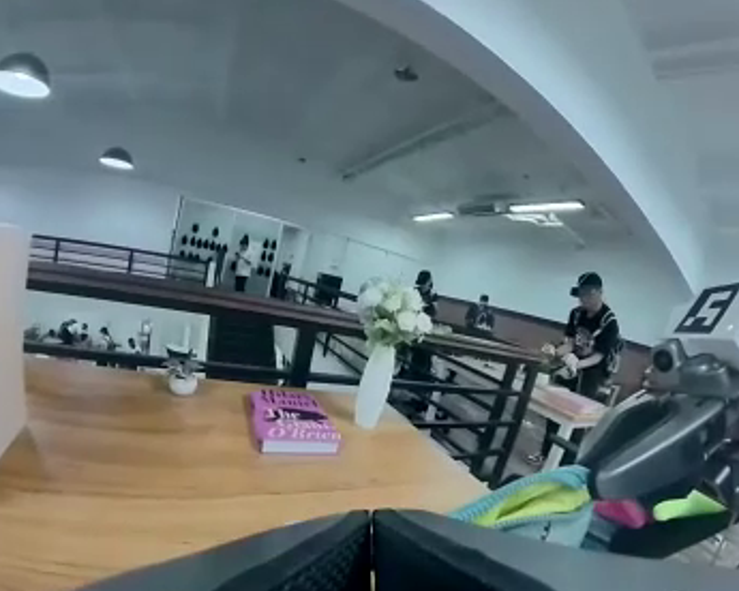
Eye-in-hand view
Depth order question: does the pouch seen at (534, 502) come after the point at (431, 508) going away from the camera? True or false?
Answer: false
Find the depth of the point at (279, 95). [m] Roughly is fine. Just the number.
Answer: 3.96
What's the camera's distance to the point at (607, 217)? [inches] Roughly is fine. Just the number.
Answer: 167
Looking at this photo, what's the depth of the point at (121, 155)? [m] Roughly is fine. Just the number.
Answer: 3.96
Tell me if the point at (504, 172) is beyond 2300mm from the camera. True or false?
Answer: true
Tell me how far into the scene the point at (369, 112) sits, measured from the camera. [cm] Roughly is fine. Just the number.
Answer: 409
